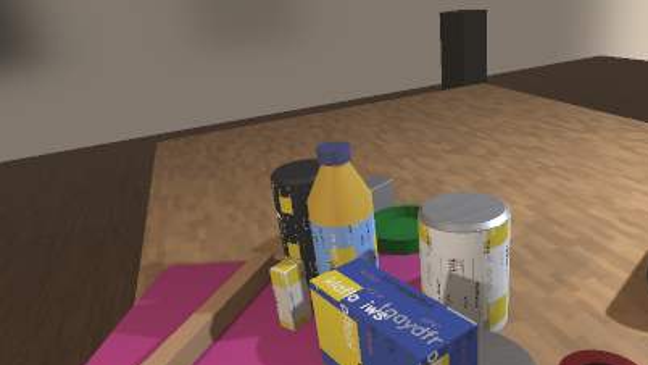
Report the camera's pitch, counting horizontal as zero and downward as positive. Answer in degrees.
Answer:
20°
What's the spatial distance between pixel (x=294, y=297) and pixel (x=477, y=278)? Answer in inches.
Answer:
6.5 inches
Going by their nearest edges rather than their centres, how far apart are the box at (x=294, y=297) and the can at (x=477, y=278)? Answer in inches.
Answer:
4.2 inches
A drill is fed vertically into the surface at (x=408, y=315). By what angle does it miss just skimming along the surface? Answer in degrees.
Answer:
90°
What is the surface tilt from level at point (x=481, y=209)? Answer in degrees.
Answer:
0°
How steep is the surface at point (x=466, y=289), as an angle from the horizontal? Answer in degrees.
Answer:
90°
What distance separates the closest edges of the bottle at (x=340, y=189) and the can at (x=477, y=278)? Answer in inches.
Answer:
1.8 inches
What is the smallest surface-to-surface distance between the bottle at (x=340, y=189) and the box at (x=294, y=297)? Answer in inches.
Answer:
0.6 inches
